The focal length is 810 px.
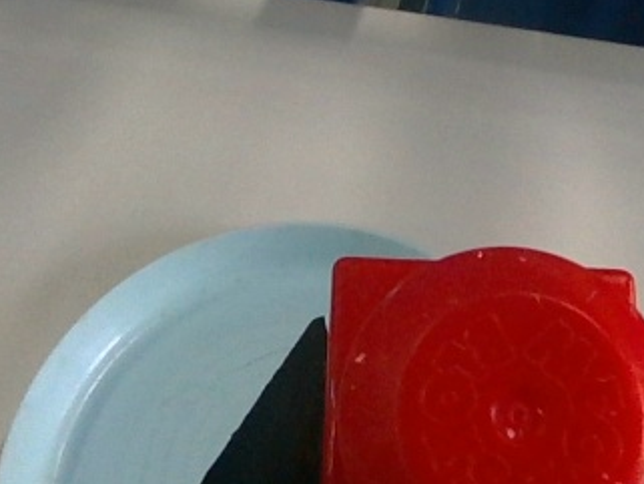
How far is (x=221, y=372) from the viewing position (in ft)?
0.991

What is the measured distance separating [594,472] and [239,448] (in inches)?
1.26

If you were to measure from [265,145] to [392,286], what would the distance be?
11.99 inches

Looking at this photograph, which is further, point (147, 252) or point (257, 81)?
point (257, 81)

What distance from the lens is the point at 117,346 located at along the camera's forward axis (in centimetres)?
30.5

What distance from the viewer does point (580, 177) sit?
0.366m

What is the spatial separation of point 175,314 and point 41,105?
15.3 cm

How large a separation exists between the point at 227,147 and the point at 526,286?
0.322 meters

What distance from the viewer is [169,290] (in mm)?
313

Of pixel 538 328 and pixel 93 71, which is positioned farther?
pixel 93 71

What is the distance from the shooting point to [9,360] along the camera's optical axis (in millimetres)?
313

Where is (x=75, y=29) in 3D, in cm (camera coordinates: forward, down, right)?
(43.9, -11.7, -13.4)

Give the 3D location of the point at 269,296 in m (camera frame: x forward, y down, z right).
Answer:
(0.320, 0.021, -0.020)

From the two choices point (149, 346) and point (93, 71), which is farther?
point (93, 71)

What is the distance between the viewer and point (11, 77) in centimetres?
41.5

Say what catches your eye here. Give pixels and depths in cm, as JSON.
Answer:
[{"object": "red block", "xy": [500, 430], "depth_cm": 6.5}, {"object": "pale blue plate", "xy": [159, 412], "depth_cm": 29.3}]

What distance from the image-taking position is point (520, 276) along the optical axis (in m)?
0.071

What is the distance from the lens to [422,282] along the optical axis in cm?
7.7
